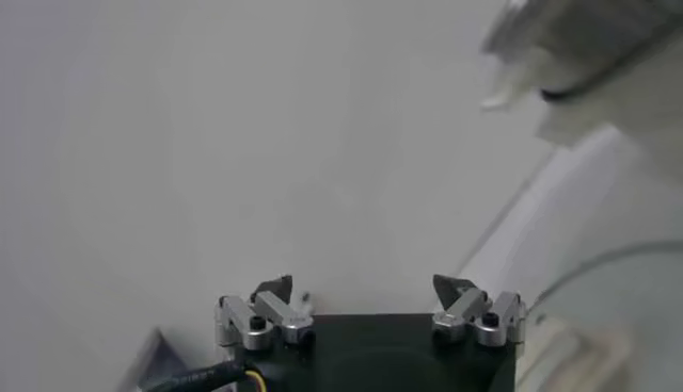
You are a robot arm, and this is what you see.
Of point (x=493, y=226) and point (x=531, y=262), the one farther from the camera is point (x=493, y=226).
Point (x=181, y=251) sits 0.74 meters from the camera.
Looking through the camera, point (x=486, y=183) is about 0.62 meters away.
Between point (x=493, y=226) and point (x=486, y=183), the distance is 0.08 meters.
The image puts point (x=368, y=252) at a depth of 0.68 meters.
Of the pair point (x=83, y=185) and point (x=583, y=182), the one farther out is point (x=83, y=185).
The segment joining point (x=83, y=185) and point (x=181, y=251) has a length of 0.26 meters.
